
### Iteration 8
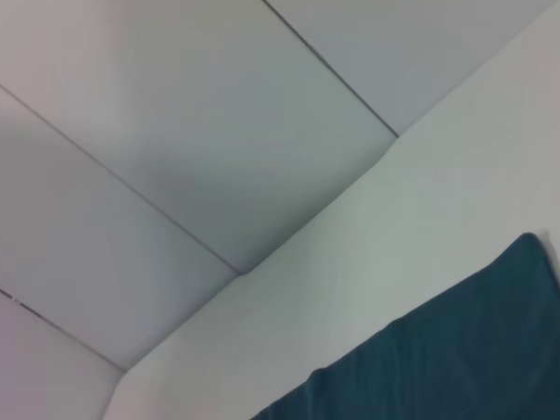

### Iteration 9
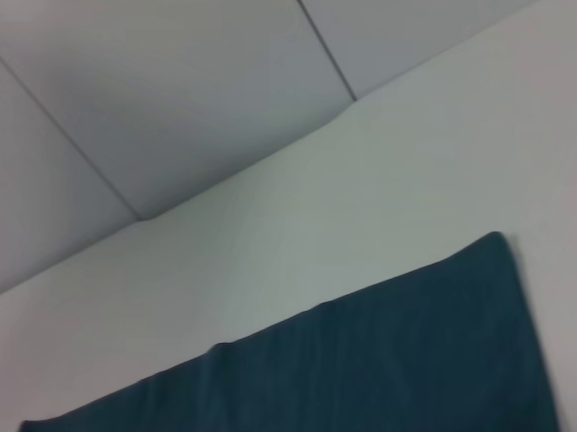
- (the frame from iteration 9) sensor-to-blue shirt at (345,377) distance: 18.1 inches
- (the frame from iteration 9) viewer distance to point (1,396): 30.5 inches
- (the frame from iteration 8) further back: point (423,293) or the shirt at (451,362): point (423,293)
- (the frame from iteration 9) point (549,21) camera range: 27.8 inches
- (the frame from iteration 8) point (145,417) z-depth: 38.1 inches
